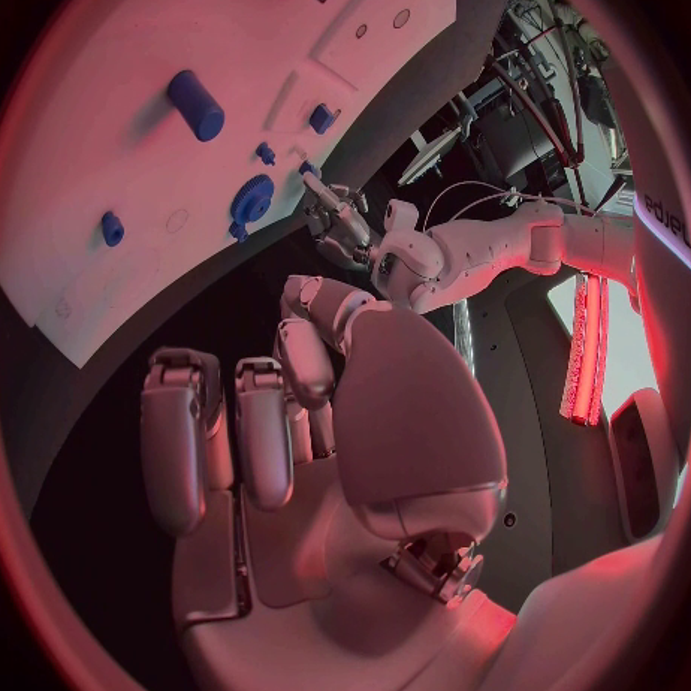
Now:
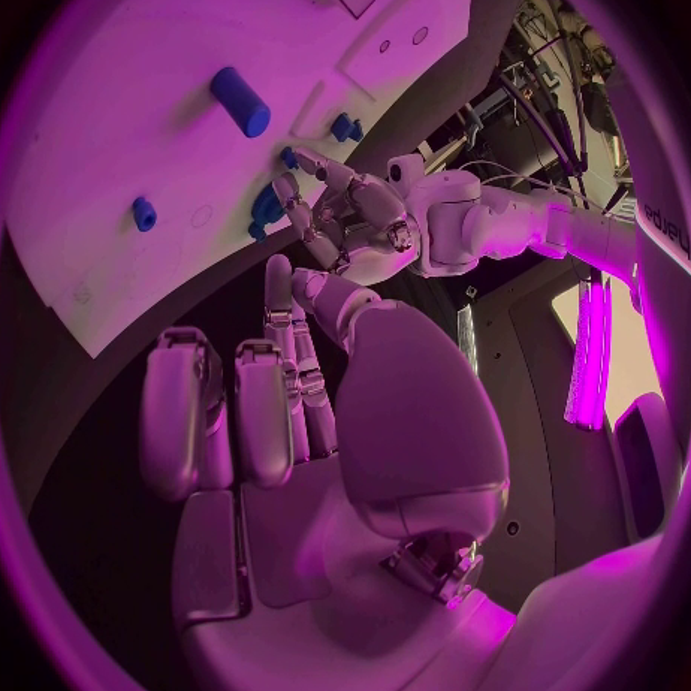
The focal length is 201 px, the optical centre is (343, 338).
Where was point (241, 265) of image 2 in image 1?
[226, 265]
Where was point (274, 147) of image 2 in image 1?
[248, 144]
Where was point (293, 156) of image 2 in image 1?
[270, 151]
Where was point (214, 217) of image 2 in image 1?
[190, 220]
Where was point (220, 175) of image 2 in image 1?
[192, 178]
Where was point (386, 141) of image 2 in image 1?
[373, 132]
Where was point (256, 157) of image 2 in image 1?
[228, 156]
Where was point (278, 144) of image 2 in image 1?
[252, 140]
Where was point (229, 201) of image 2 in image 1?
[205, 203]
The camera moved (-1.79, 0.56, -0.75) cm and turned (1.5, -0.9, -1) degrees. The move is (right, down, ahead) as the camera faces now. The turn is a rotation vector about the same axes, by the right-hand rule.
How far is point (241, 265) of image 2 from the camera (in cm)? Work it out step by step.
Same point in image 1: (226, 265)
Lens distortion: too large to triangulate
Depth by eye ≈ 32.6 cm
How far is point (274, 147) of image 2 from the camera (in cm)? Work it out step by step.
Same point in image 1: (248, 144)
Lens distortion: too large to triangulate
Depth by eye ≈ 15.7 cm
